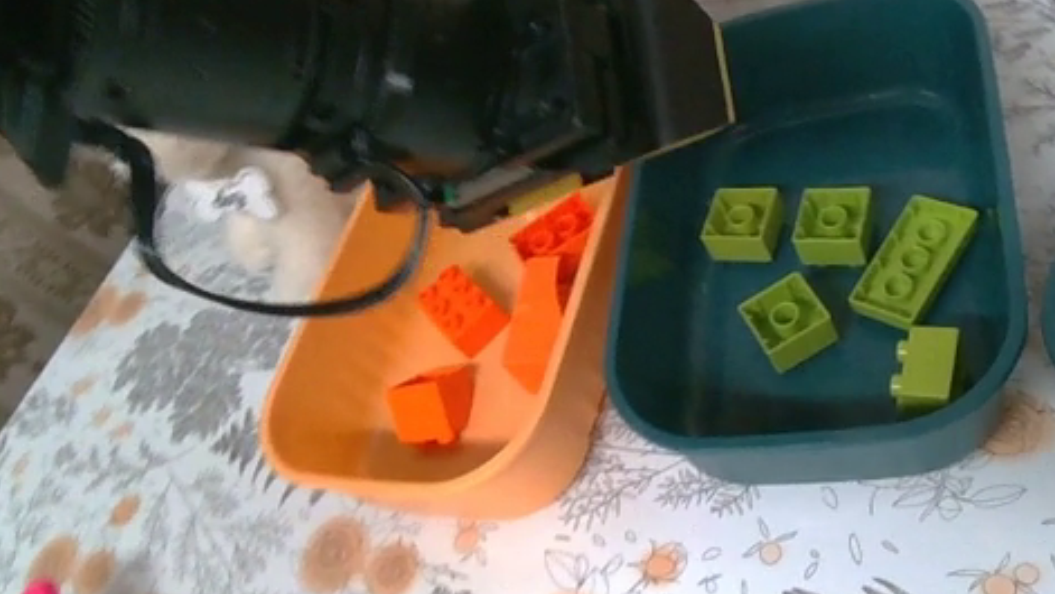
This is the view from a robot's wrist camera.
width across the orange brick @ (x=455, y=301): 33 mm
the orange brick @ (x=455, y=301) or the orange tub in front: The orange tub
